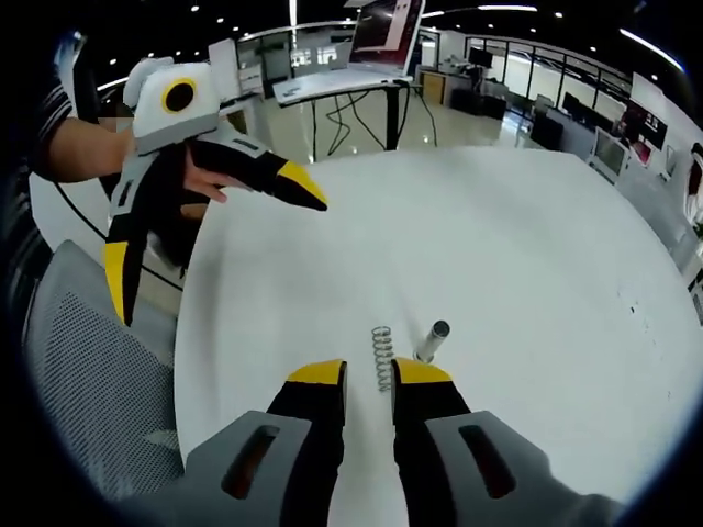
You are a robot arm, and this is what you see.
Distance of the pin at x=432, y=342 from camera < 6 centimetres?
No.
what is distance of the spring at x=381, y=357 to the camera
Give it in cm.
Somewhere near 17.4 centimetres.
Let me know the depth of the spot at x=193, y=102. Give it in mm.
That's 107 millimetres.
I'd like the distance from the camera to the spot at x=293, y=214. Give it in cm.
The spot at x=293, y=214 sits about 30.6 centimetres away.
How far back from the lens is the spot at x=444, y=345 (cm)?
17.8 centimetres or so.
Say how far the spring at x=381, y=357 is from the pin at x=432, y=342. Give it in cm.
approx 5.5 centimetres
